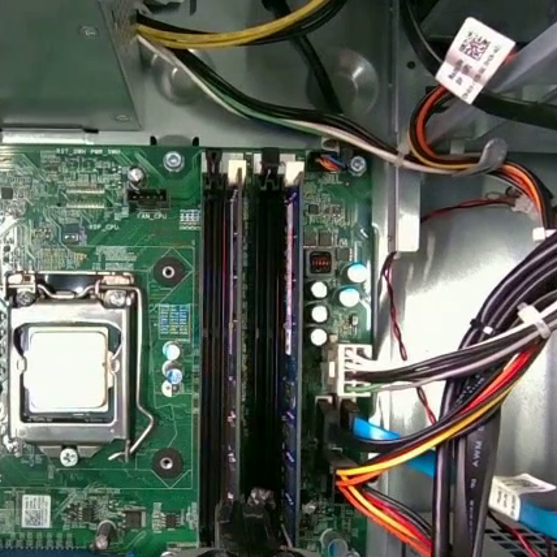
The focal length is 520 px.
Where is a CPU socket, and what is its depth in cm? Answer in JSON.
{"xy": [72, 344], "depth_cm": 19.8}
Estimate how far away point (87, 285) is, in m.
0.20
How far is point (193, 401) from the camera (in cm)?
20.3
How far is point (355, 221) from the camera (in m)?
0.20
